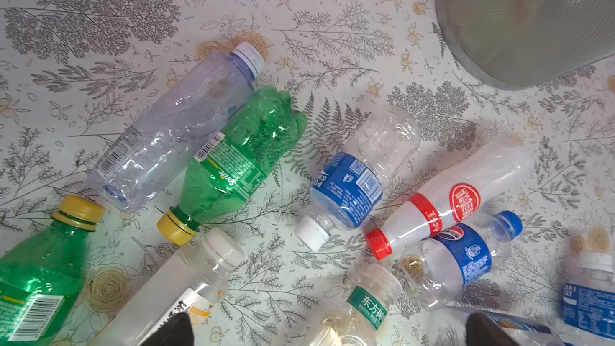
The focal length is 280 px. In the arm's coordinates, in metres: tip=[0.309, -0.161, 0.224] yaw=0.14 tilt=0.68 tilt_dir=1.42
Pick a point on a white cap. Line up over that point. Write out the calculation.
White cap: pixel (311, 232)
Going straight down, the gripper lands at: (281, 257)
Offset right in the image ≈ 0.024 m
Offset up in the image ≈ 0.026 m
Image right, in the arm's axes = (cos(yaw), sin(yaw)) = (cos(0.14), sin(0.14)) = (0.990, 0.140)
Image up, in the arm's axes = (-sin(yaw), cos(yaw)) = (-0.140, 0.990)
Move = offset right × image right + offset up × image up = 0.024 × (0.990, 0.140) + 0.026 × (-0.140, 0.990) = (0.020, 0.029) m
Goal = tip + move = (0.309, -0.161) + (0.020, 0.029) = (0.329, -0.132) m
Length of the move = √(0.020² + 0.029²) = 0.035 m
Lined up before moving (within 0.02 m)? 0.035 ≥ 0.02, so no
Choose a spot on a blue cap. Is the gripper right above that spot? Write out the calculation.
Blue cap: pixel (511, 222)
Going straight down, the gripper lands at: (281, 257)
Offset right in the image ≈ 0.263 m
Offset up in the image ≈ 0.035 m
Image right, in the arm's axes = (cos(yaw), sin(yaw)) = (cos(0.14), sin(0.14)) = (0.990, 0.140)
Image up, in the arm's axes = (-sin(yaw), cos(yaw)) = (-0.140, 0.990)
Move = offset right × image right + offset up × image up = 0.263 × (0.990, 0.140) + 0.035 × (-0.140, 0.990) = (0.255, 0.071) m
Goal = tip + move = (0.309, -0.161) + (0.255, 0.071) = (0.564, -0.090) m
Length of the move = √(0.255² + 0.071²) = 0.265 m
Lined up (within 0.02 m)? 0.265 ≥ 0.02, so no
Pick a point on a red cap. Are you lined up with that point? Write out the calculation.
Red cap: pixel (377, 241)
Going straight down, the gripper lands at: (281, 257)
Offset right in the image ≈ 0.100 m
Offset up in the image ≈ 0.016 m
Image right, in the arm's axes = (cos(yaw), sin(yaw)) = (cos(0.14), sin(0.14)) = (0.990, 0.140)
Image up, in the arm's axes = (-sin(yaw), cos(yaw)) = (-0.140, 0.990)
Move = offset right × image right + offset up × image up = 0.100 × (0.990, 0.140) + 0.016 × (-0.140, 0.990) = (0.097, 0.030) m
Goal = tip + move = (0.309, -0.161) + (0.097, 0.030) = (0.406, -0.131) m
Length of the move = √(0.097² + 0.030²) = 0.102 m
Lined up (within 0.02 m)? 0.102 ≥ 0.02, so no
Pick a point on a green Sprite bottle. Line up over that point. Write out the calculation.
Green Sprite bottle: pixel (230, 166)
Going straight down, the gripper lands at: (281, 257)
Offset right in the image ≈ -0.050 m
Offset up in the image ≈ 0.079 m
Image right, in the arm's axes = (cos(yaw), sin(yaw)) = (cos(0.14), sin(0.14)) = (0.990, 0.140)
Image up, in the arm's axes = (-sin(yaw), cos(yaw)) = (-0.140, 0.990)
Move = offset right × image right + offset up × image up = -0.050 × (0.990, 0.140) + 0.079 × (-0.140, 0.990) = (-0.061, 0.071) m
Goal = tip + move = (0.309, -0.161) + (-0.061, 0.071) = (0.248, -0.090) m
Length of the move = √((-0.061)² + 0.071²) = 0.094 m
Lined up before moving (within 0.02 m)? 0.094 ≥ 0.02, so no
